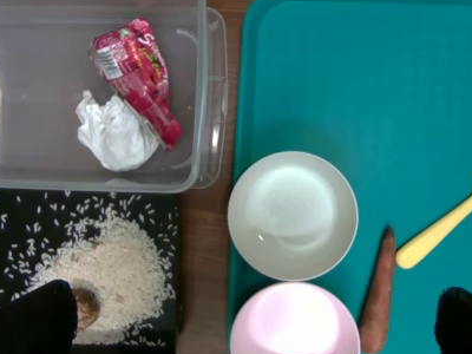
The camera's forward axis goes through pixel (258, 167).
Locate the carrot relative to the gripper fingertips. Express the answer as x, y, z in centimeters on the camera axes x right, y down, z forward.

(11.7, 11.6, 27.8)

